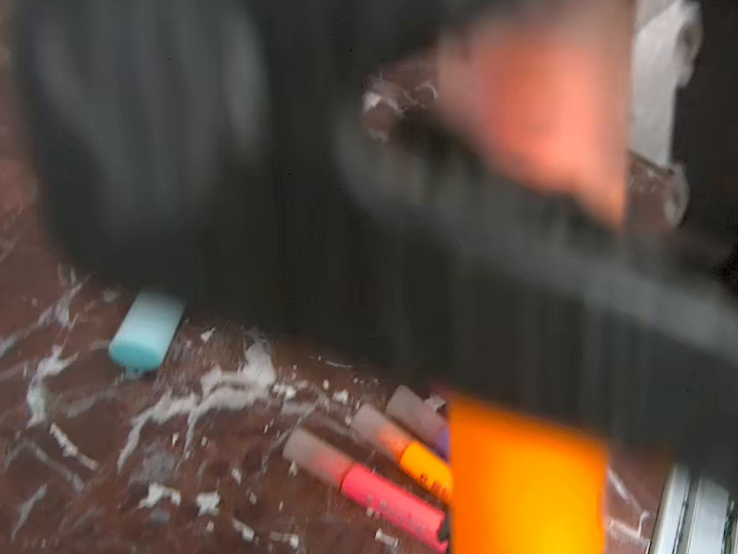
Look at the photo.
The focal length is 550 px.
how far is it point [223, 377] to point [193, 329]
Answer in millimeters.
38mm

what depth is point [193, 329] at
Answer in millimeters.
376mm

Give me the range from the camera to point [176, 459]. Answer in millimeters.
325mm

What's the distance from my viewpoint to point [104, 455]? Answer in millimeters.
326mm

Point [247, 533] vs point [223, 377], which is nearer the lens?
point [247, 533]

Point [309, 531] and point [258, 517]: distance? Answer in millimeters.
26mm

does point [258, 517] sit further than 140mm away from the lens
yep

